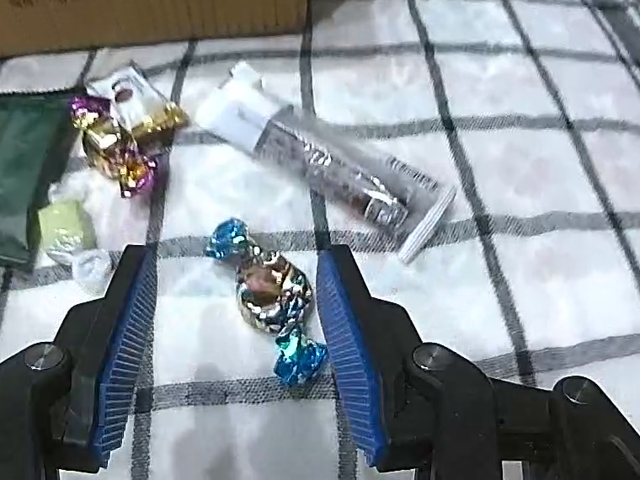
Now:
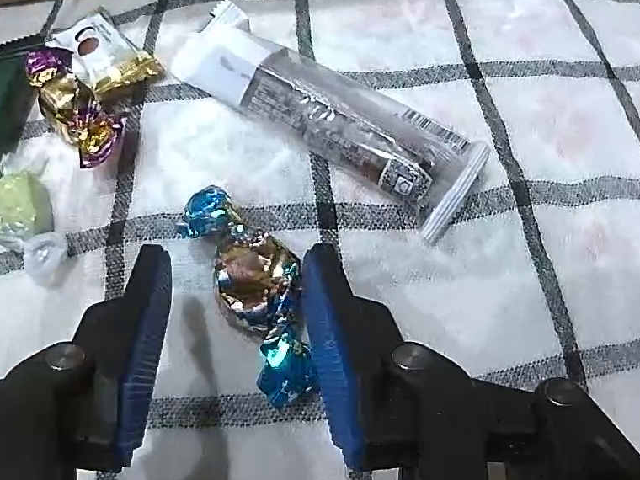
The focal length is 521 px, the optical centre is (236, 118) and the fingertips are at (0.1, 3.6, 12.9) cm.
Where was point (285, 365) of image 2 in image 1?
[295, 355]
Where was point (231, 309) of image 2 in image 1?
[251, 313]
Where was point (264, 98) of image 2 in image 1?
[274, 145]
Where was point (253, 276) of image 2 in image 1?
[267, 287]
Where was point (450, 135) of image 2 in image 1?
[424, 177]
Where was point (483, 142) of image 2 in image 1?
[452, 183]
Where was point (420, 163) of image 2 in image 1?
[398, 199]
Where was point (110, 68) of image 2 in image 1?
[144, 116]
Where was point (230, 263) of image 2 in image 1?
[250, 277]
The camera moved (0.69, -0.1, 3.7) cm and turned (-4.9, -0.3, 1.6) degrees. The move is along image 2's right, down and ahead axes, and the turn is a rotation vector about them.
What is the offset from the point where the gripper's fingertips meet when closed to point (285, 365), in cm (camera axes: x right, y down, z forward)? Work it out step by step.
Same point in image 1: (295, 355)
Lens distortion: large, but it mostly cancels out here
Without the rotation = (295, 355) rotated by (4.9, 0.3, -1.6) degrees = (301, 302)
Parallax in y = 302 - 365 = -63 px
Pixels from centre = 302 - 118 = 184 px
Depth = (focal length · move down - pixels from centre · move ahead) / parallax = (521 · (-0.1) - 184 · 3.7) / (-63) = (-52.1 - 680.8) / (-63) = -732.9 / (-63) = 11.6 cm
Right of the camera ≈ 1.2 cm
Down from the camera ≈ 6.0 cm
From the fingertips = (right, down, depth) - fingertips = (1.2, 6.0, 11.6) - (0.1, 3.6, 12.9) = (1.1, 2.4, -1.3) cm
Is that point where the fingertips would close? no
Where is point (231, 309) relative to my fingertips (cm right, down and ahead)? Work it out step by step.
Same point in image 1: (251, 313)
Lens distortion: small
Without the rotation = (251, 313) rotated by (4.9, 0.3, -1.6) degrees = (258, 263)
Parallax in y = 263 - 309 = -46 px
Pixels from centre = 263 - 118 = 145 px
Depth = (focal length · move down - pixels from centre · move ahead) / parallax = (521 · (-0.1) - 145 · 3.7) / (-46) = (-52.1 - 536.5) / (-46) = -588.6 / (-46) = 12.8 cm
Right of the camera ≈ -0.1 cm
Down from the camera ≈ 4.9 cm
From the fingertips = (right, down, depth) - fingertips = (-0.1, 4.9, 12.8) - (0.1, 3.6, 12.9) = (-0.2, 1.3, -0.1) cm
Is that point where the fingertips would close? maybe
